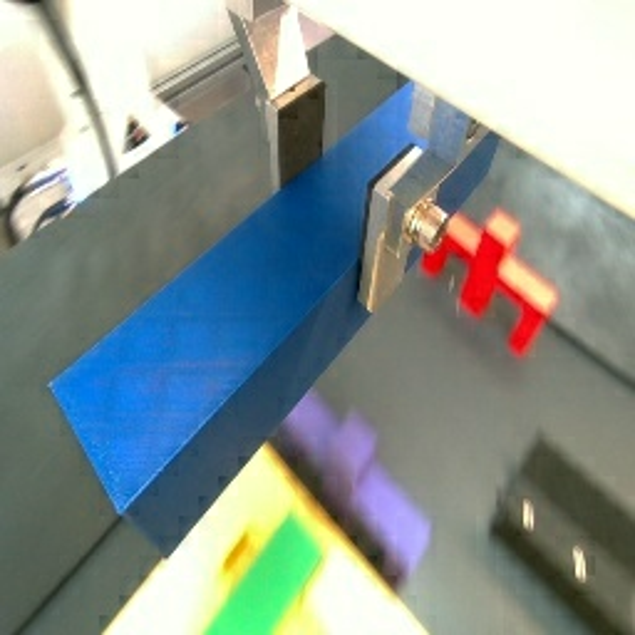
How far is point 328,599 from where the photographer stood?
0.998 feet

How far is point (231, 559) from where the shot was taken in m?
0.316

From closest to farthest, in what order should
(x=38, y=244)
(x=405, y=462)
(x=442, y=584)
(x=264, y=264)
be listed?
(x=264, y=264) → (x=38, y=244) → (x=442, y=584) → (x=405, y=462)

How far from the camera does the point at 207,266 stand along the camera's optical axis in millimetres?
138

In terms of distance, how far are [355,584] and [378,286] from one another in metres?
0.239

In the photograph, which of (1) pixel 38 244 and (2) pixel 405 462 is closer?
(1) pixel 38 244

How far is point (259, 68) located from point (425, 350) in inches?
15.41

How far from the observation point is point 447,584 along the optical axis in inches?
14.07

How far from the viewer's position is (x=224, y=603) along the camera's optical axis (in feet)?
0.911

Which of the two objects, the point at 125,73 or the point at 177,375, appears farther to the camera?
the point at 125,73

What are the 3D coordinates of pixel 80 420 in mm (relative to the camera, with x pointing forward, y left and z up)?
(109, 65, -21)

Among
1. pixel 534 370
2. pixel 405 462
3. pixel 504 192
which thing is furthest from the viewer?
pixel 504 192

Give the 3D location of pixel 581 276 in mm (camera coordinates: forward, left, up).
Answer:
(479, -339, 41)

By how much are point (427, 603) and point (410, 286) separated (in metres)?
0.291

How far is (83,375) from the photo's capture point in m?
0.115

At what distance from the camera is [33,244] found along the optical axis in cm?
33.3

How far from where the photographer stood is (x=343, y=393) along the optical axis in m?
0.451

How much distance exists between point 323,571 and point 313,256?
0.241 m

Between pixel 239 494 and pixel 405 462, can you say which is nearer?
pixel 239 494

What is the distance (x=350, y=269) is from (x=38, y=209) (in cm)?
58.8

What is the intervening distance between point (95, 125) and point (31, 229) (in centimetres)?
18.0

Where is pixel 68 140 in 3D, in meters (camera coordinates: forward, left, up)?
(0.476, 0.299, 0.167)

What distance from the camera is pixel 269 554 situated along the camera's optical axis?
0.293 meters
